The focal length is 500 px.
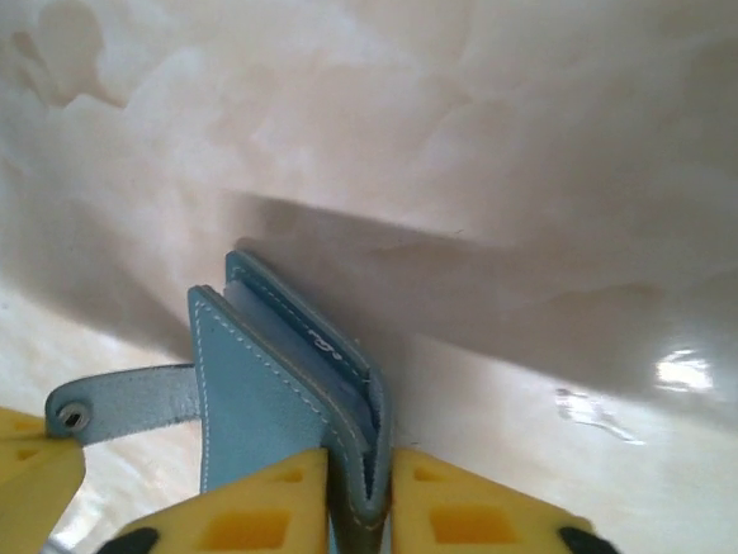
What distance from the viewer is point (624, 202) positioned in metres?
0.086

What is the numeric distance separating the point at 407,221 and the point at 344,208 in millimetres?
15

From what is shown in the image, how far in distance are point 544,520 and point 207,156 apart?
10.8 centimetres

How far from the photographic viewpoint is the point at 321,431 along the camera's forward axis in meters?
0.093

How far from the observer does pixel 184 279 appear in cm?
14.8

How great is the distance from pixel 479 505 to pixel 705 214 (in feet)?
0.193

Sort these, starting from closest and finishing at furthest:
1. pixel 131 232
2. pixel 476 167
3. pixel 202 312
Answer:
1. pixel 476 167
2. pixel 202 312
3. pixel 131 232

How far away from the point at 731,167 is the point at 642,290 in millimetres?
24

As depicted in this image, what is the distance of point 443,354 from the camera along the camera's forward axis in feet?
0.378

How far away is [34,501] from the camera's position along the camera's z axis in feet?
0.405

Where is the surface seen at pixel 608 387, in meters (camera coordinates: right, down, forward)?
(0.048, 0.022, 0.100)

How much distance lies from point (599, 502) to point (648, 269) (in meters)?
0.057

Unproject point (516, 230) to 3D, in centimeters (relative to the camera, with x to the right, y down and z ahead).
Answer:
(2.8, -0.9, 9.7)

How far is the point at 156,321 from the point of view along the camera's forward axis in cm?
16.3

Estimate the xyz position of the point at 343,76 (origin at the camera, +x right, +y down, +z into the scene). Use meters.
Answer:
(-0.005, -0.041, 0.101)

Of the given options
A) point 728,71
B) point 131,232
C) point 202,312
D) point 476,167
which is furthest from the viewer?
point 131,232

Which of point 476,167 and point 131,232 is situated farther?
point 131,232

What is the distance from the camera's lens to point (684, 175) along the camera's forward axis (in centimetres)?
8.1

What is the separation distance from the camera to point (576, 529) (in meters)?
0.062

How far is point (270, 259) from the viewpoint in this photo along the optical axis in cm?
12.9

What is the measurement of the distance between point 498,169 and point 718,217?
3.6cm

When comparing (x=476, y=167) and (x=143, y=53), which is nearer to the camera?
(x=476, y=167)

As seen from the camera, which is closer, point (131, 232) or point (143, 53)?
point (143, 53)
